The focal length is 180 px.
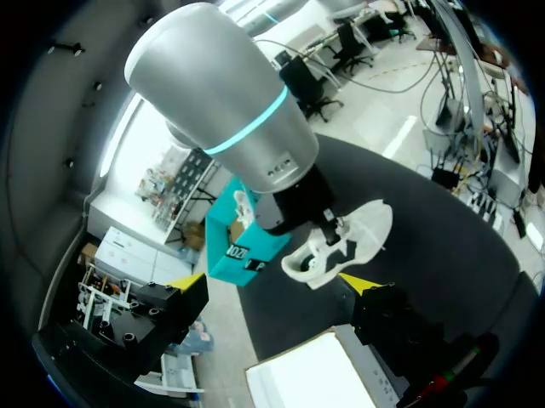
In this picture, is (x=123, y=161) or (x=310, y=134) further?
(x=123, y=161)

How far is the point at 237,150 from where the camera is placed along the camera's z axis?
133 mm

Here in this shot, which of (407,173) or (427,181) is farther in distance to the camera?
(407,173)

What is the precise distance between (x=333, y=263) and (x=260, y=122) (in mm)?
411

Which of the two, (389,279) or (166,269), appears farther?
(166,269)

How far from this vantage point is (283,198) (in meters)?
0.222

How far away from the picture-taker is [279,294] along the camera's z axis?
51.1 centimetres

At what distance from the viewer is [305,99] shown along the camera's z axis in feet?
6.532

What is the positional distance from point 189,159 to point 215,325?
2465 millimetres

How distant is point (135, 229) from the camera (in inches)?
105.69

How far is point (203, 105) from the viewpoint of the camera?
0.101 metres

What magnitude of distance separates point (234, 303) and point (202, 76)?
2140 mm

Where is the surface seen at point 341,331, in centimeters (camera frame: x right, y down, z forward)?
(12.6, 22.6, 25.9)

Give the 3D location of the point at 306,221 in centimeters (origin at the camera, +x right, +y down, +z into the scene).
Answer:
(4.4, 1.7, 24.2)

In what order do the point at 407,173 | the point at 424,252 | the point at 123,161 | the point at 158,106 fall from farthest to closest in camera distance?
the point at 123,161
the point at 407,173
the point at 424,252
the point at 158,106

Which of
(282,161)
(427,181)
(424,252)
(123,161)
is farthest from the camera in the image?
(123,161)

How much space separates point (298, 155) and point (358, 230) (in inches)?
10.51

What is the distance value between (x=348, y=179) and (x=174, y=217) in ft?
11.017

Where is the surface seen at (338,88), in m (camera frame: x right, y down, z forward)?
(1.082, -2.014, 2.369)

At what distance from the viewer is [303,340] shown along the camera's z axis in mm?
370

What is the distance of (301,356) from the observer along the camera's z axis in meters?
0.264

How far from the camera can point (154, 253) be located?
272.1 cm

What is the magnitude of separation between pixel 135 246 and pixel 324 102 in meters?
3.884
